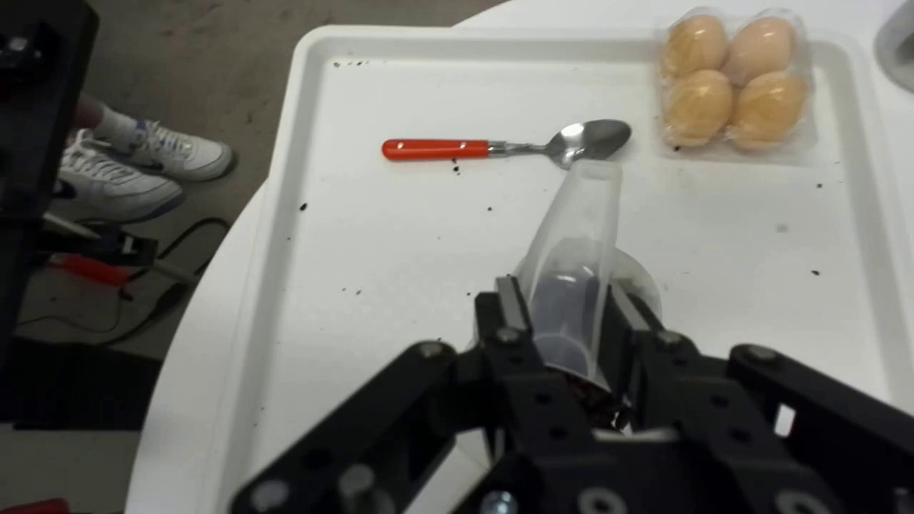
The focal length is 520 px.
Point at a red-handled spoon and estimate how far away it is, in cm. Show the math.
Position in the image: (443, 150)
Opposite edges: (399, 162), (628, 140)
Apparent size = sqrt((628 - 399)^2 + (162 - 140)^2) = 230 px
Real size: about 18.0 cm
Depth = focal length * real size / apparent size = 520 * 18.0 / 230 = 40.7 cm
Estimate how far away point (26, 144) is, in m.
0.374
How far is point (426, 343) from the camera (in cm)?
12.3
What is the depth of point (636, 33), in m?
0.426
